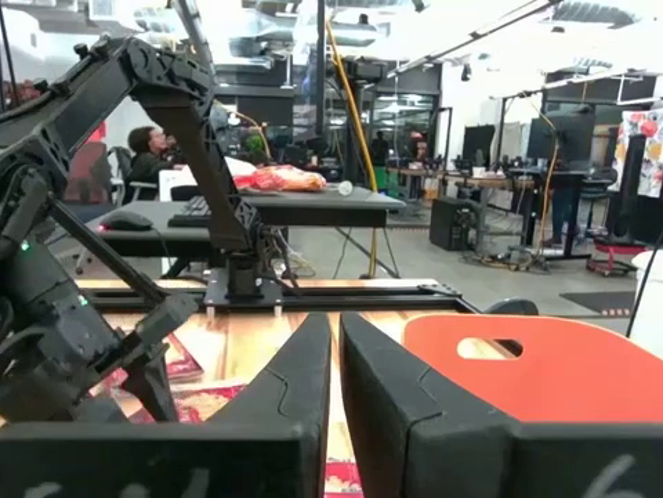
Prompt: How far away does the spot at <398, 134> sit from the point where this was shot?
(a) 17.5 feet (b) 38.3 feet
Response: (a)

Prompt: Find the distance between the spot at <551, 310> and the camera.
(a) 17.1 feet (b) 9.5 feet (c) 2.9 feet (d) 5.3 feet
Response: (b)

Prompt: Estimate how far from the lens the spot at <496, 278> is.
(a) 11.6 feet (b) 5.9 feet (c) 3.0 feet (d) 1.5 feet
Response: (a)

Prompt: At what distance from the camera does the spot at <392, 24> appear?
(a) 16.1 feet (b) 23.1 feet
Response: (a)

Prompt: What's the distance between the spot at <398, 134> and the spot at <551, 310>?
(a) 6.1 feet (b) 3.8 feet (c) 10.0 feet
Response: (c)

